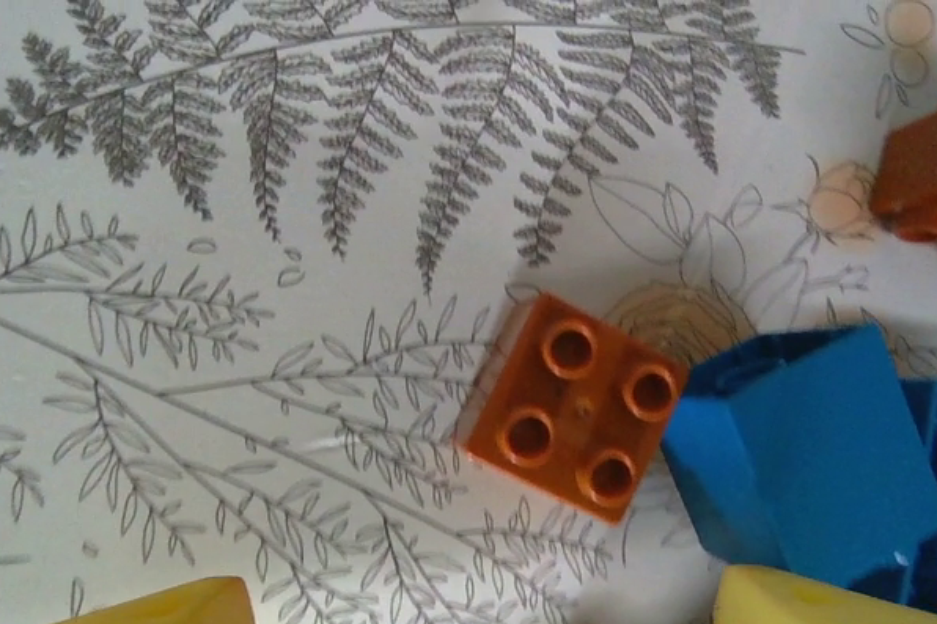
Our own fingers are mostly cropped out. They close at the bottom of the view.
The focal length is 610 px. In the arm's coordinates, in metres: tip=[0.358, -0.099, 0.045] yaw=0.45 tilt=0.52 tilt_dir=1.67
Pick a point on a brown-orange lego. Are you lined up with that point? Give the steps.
Brown-orange lego: at (569, 407)
Where the gripper would land: (455, 554)
Error right in the image ≈ 0.017 m
Error up in the image ≈ 0.029 m
Image right, in the arm's axes = (cos(yaw), sin(yaw)) = (cos(0.45), sin(0.45)) = (0.900, 0.435)
Image up, in the arm's axes = (-sin(yaw), cos(yaw)) = (-0.435, 0.900)
Move = error right * image right + error up * image up = 0.017 * (0.900, 0.435) + 0.029 * (-0.435, 0.900) = (0.003, 0.033) m
Target = tip + move = (0.358, -0.099) + (0.003, 0.033) = (0.361, -0.066) m
Length of the move = sqrt(0.003^2 + 0.033^2) = 0.033 m
Lined up (within 0.02 m)? 0.033 >= 0.02, so no
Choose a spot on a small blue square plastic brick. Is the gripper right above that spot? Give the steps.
Small blue square plastic brick: at (793, 448)
Where the gripper would land: (455, 554)
Error right in the image ≈ 0.052 m
Error up in the image ≈ 0.023 m
Image right, in the arm's axes = (cos(yaw), sin(yaw)) = (cos(0.45), sin(0.45)) = (0.900, 0.435)
Image up, in the arm's axes = (-sin(yaw), cos(yaw)) = (-0.435, 0.900)
Move = error right * image right + error up * image up = 0.052 * (0.900, 0.435) + 0.023 * (-0.435, 0.900) = (0.037, 0.043) m
Target = tip + move = (0.358, -0.099) + (0.037, 0.043) = (0.395, -0.056) m
Length of the move = sqrt(0.037^2 + 0.043^2) = 0.057 m
Lined up (within 0.02 m)? 0.057 >= 0.02, so no
